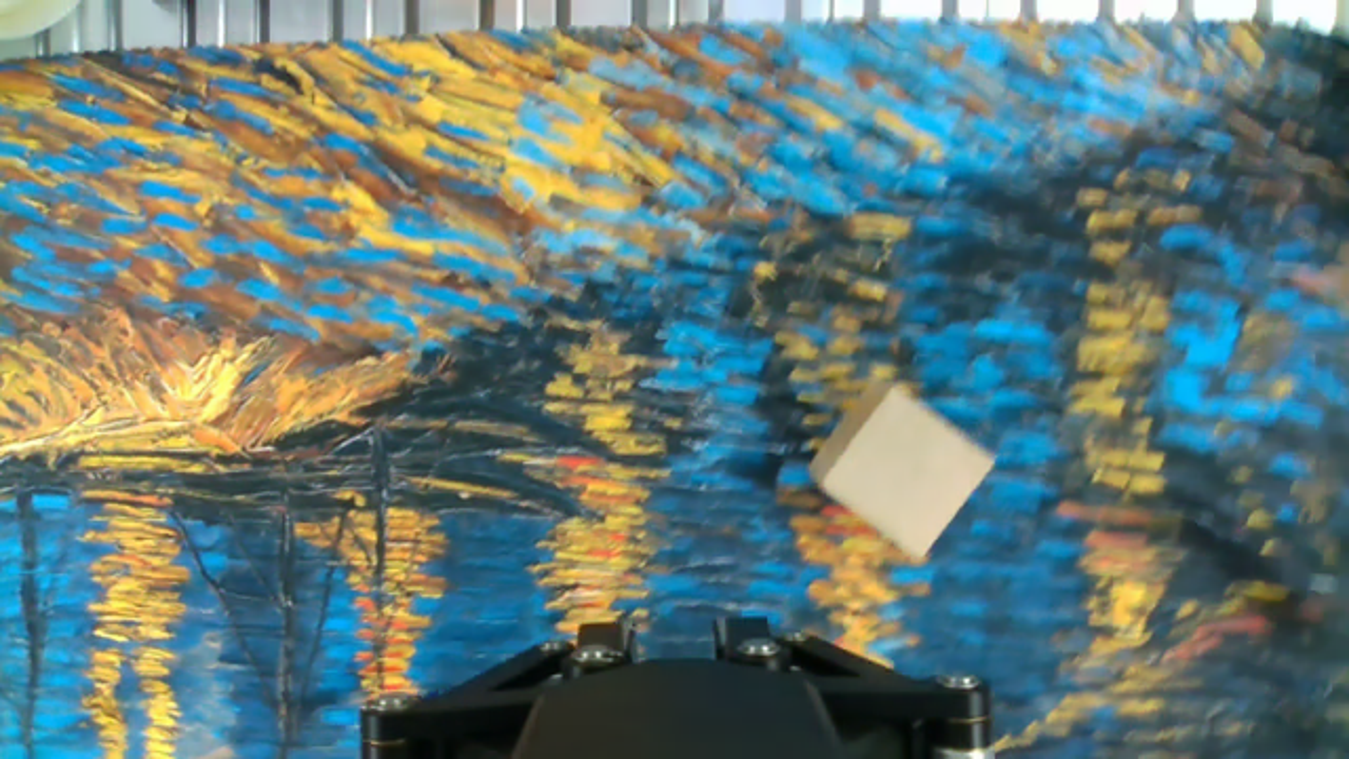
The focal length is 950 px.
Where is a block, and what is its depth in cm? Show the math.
Position in the image: (901, 466)
Edges: (862, 517), (938, 413)
Span in pixels = √((938 - 862)² + (517 - 413)²) = 129 px
True span ≈ 6.0 cm
Distance from the camera = focal length × true span / span in pixels = 950 × 6.0 / 129 = 44.2 cm
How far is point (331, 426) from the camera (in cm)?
51.7
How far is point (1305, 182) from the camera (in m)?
0.492
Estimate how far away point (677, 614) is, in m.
0.517
